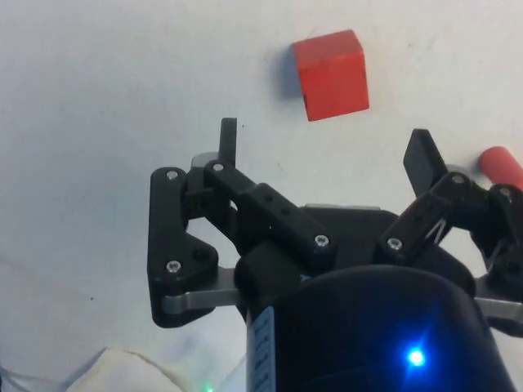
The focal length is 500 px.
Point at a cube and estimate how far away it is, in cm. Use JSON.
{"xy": [329, 74], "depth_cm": 37.1}
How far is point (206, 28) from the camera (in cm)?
39.9
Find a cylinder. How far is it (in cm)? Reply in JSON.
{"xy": [499, 167], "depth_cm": 45.4}
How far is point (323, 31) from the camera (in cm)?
40.2
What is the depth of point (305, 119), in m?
0.448
